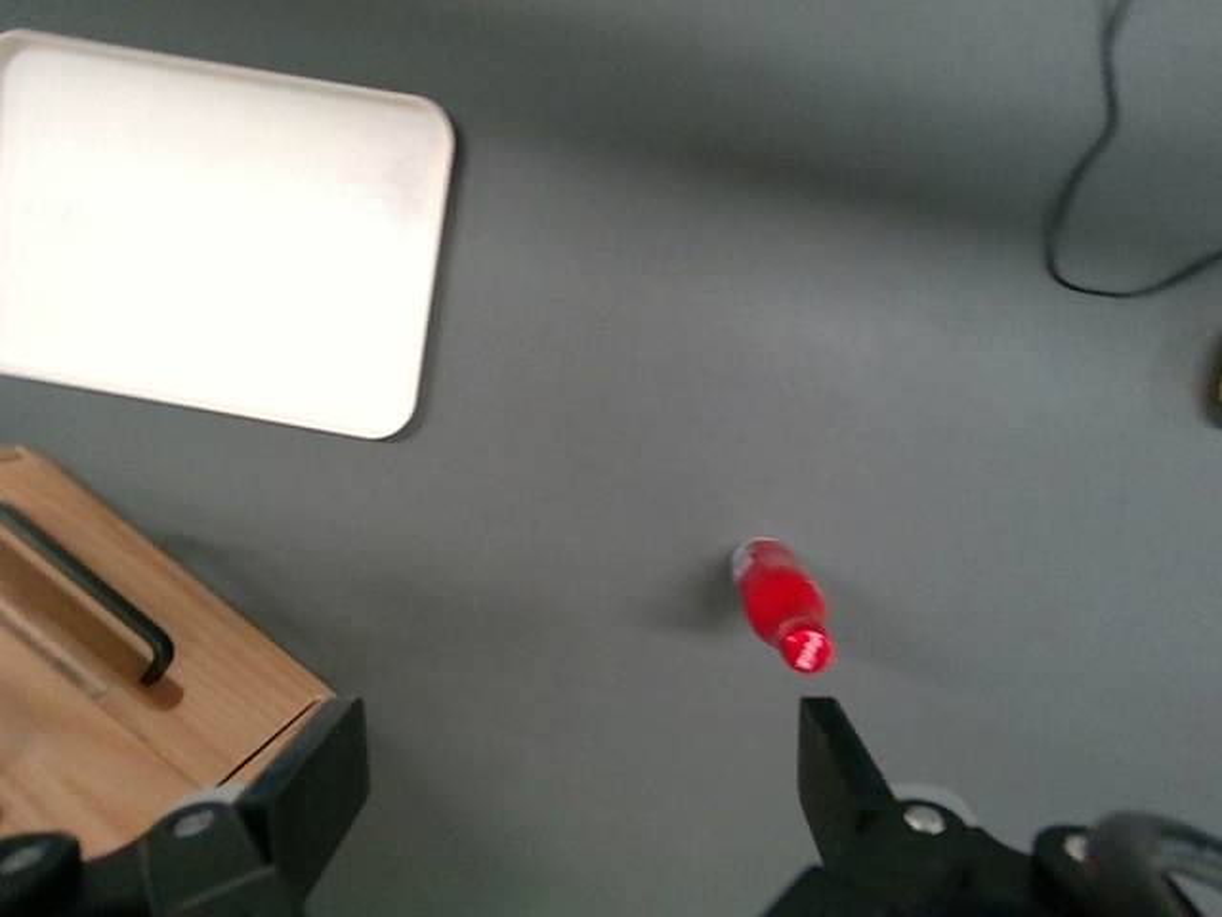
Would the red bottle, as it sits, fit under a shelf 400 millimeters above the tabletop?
Yes
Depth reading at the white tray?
It's about 590 millimeters away.
